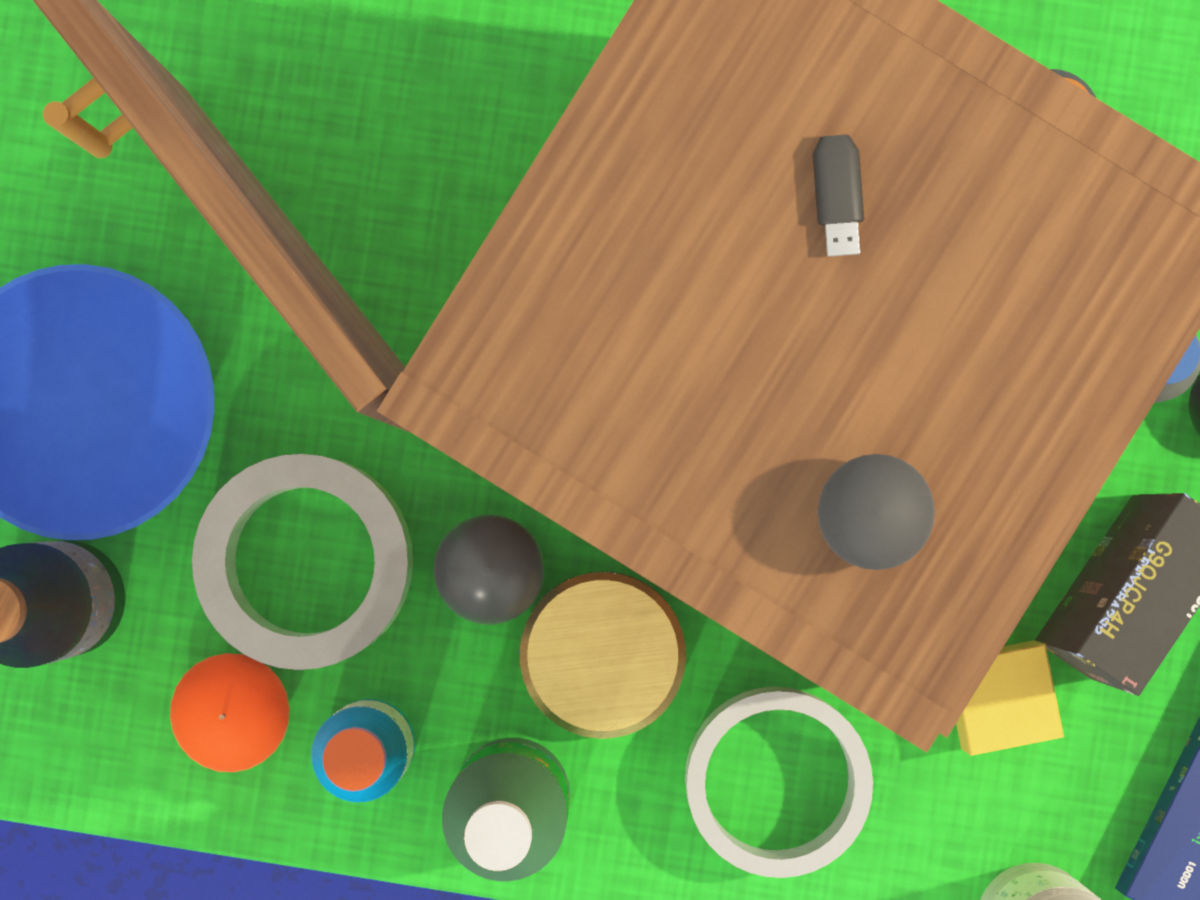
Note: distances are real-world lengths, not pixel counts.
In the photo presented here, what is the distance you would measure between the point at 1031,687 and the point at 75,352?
0.522 m

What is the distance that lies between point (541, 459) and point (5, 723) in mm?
593

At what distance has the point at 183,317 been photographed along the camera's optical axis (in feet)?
5.713

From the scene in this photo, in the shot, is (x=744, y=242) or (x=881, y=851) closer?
(x=744, y=242)

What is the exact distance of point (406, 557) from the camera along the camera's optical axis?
173.2 centimetres

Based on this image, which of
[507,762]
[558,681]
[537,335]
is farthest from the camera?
[558,681]

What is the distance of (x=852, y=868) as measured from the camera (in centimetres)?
177.6

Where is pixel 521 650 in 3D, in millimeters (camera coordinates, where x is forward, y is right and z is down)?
(1747, -40, 102)

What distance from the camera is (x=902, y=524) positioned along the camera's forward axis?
123.8 cm

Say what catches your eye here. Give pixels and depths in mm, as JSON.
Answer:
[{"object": "can", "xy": [602, 655], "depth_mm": 1743}]

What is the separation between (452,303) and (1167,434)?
61.2 centimetres

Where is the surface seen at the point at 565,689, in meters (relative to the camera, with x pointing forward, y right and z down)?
(1.743, -0.018, 0.122)

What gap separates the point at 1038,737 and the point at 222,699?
413mm

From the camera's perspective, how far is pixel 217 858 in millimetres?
2423

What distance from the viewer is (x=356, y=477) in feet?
5.684

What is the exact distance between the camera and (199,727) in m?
1.725

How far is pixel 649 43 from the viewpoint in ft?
4.206

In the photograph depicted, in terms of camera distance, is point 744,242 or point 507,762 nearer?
point 744,242
